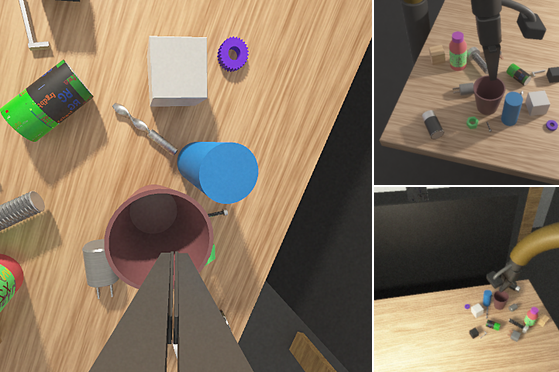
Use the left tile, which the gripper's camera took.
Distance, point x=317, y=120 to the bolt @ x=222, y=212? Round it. 14 centimeters
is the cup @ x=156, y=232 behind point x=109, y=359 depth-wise Yes
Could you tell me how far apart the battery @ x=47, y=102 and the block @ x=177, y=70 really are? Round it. 10 centimeters
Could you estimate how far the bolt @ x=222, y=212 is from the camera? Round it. 24 centimeters
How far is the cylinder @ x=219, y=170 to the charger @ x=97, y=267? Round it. 14 centimeters
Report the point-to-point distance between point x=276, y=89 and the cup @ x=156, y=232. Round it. 19 centimeters
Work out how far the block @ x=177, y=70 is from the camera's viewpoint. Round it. 17 centimeters
